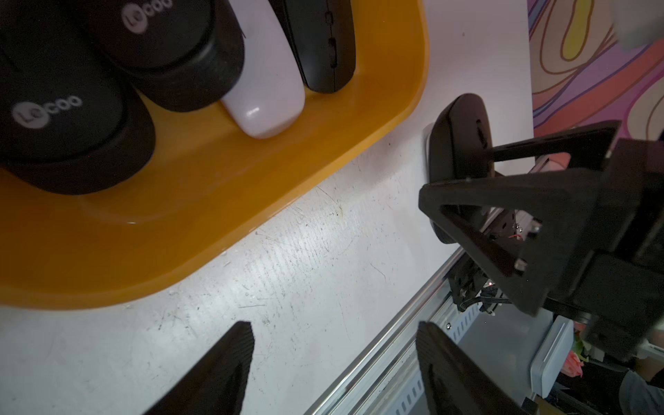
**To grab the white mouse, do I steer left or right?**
left

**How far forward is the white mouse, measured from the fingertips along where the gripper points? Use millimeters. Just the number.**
94

